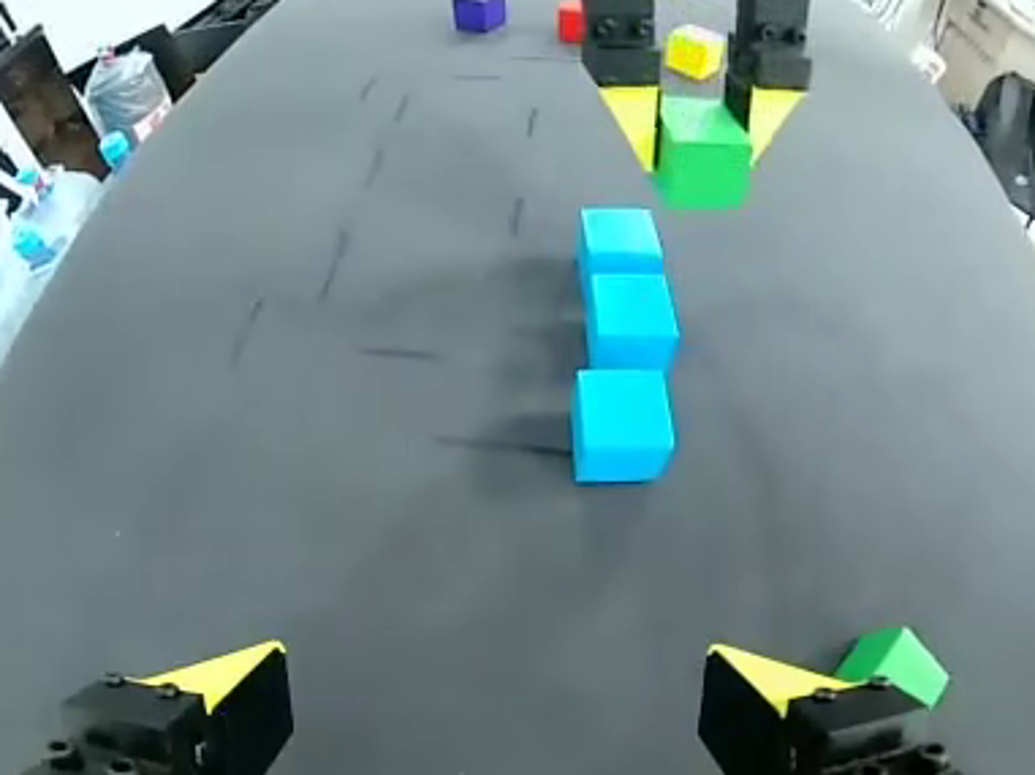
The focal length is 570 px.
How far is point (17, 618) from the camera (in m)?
0.186
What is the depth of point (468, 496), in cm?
20.6
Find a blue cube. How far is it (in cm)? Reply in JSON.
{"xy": [634, 324], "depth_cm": 20.0}
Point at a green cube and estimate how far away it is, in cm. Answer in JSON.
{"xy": [704, 148], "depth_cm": 15.8}
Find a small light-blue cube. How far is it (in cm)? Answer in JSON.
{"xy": [620, 417], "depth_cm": 18.4}
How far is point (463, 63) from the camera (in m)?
0.343
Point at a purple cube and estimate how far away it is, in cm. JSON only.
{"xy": [482, 9], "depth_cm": 34.7}
